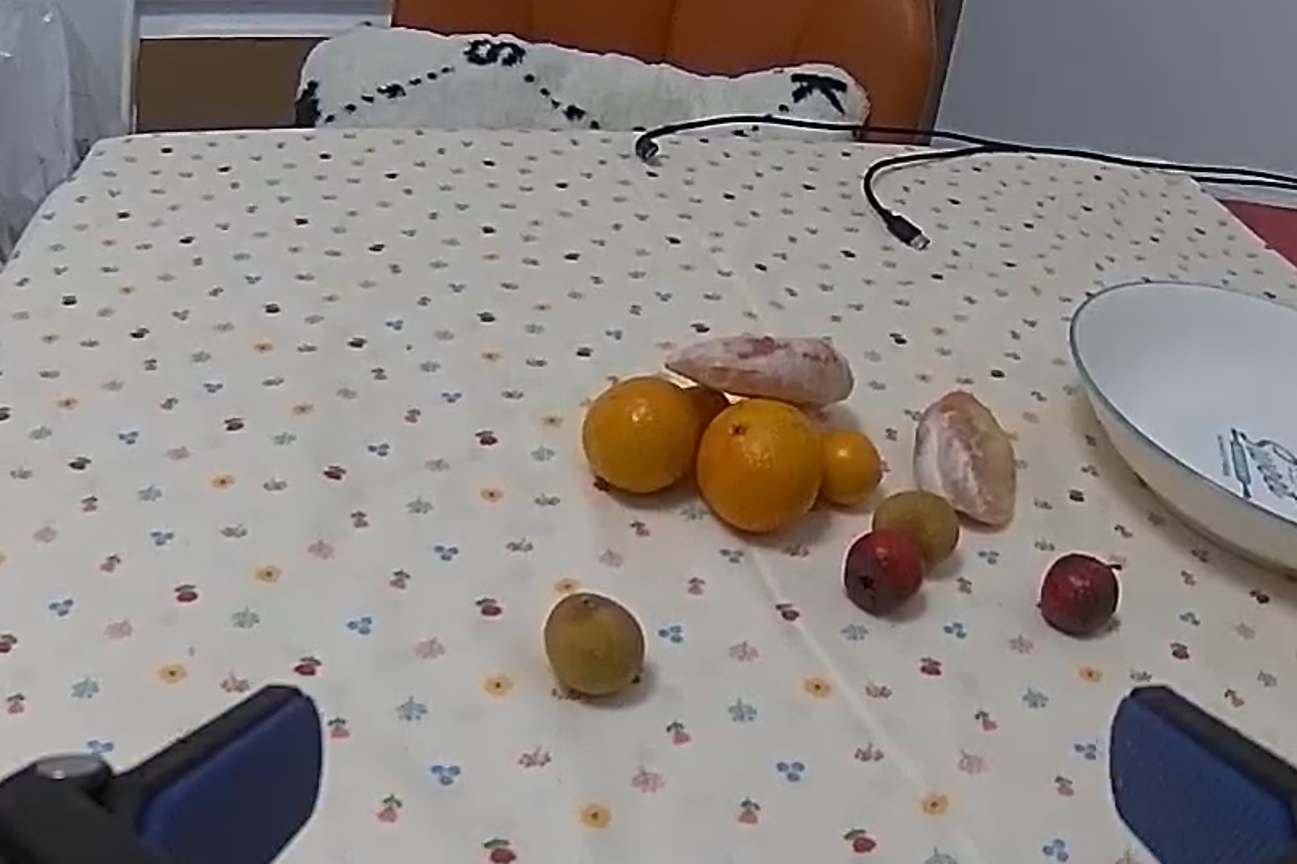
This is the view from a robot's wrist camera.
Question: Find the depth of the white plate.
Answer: Around 49.6 cm.

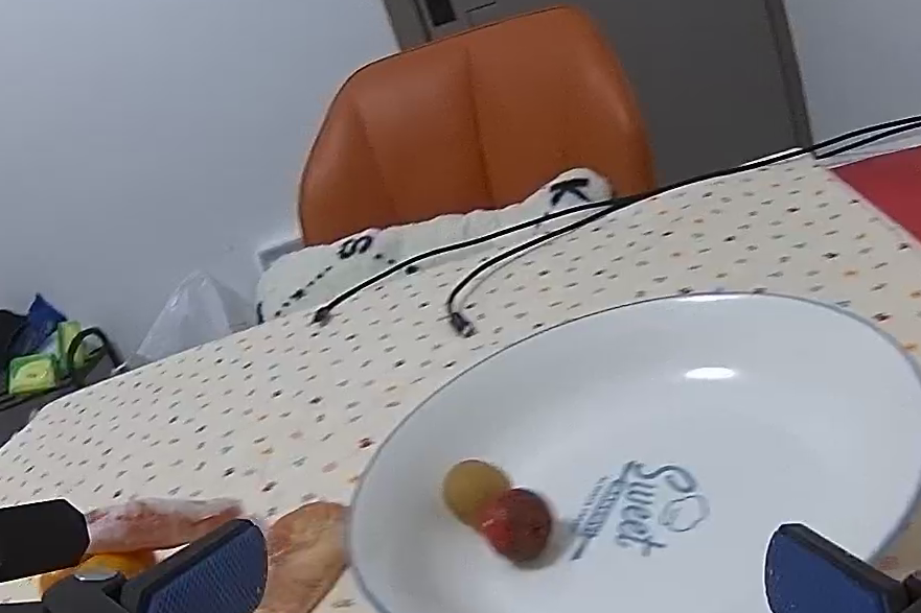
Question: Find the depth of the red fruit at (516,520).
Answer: Around 26.5 cm.

